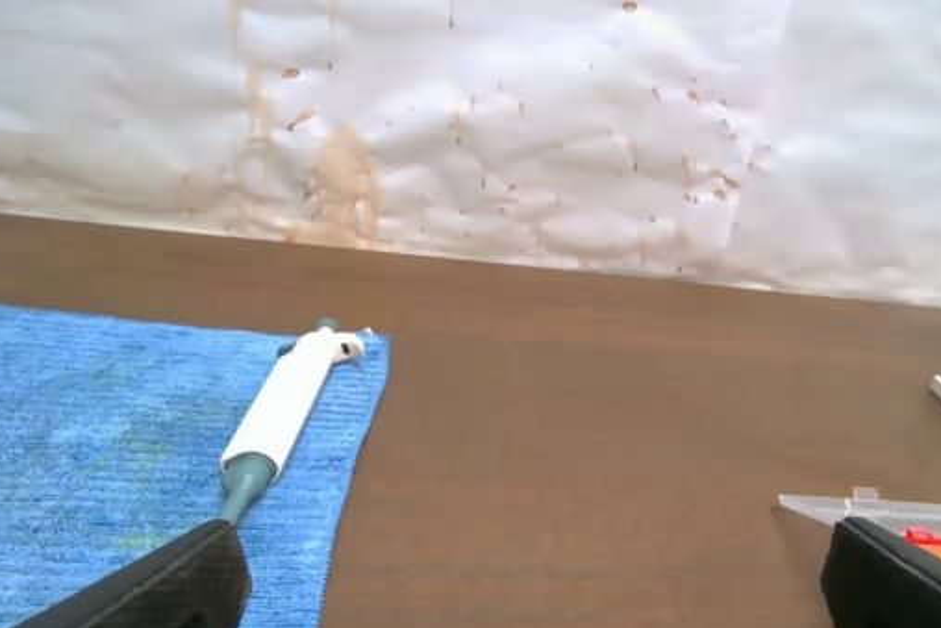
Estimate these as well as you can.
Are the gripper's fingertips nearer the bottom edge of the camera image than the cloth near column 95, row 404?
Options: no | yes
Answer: yes
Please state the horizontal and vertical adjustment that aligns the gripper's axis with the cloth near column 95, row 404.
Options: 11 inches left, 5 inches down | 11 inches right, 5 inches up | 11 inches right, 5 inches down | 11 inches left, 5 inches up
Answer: 11 inches left, 5 inches down
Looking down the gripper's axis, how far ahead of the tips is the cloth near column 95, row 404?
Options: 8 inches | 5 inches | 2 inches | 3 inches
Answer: 8 inches
